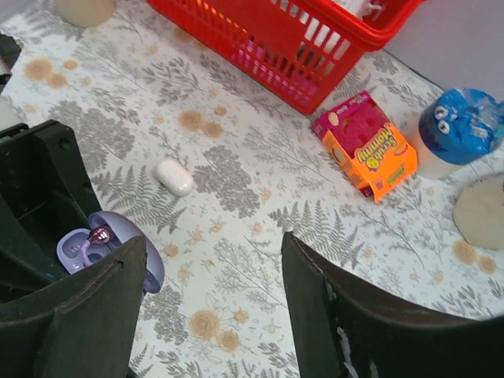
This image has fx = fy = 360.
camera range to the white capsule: 54.7 cm
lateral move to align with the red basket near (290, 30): Right: 9.7 cm
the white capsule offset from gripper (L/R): Left: 6.7 cm
